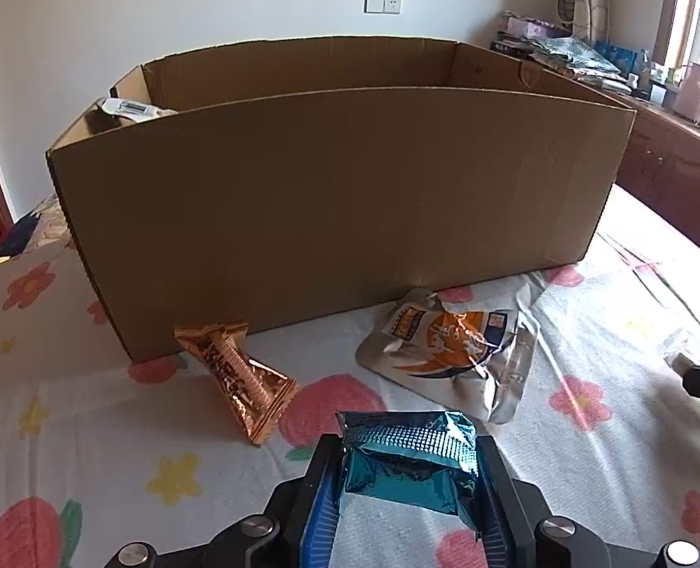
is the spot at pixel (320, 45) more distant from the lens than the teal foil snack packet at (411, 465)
Yes.
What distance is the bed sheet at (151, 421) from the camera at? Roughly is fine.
From where the picture was taken, the bed sheet at (151, 421) is about 7 in away.
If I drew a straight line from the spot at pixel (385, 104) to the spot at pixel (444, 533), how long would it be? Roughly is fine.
The distance separating the spot at pixel (385, 104) and the spot at pixel (444, 533) is roughly 6 in.
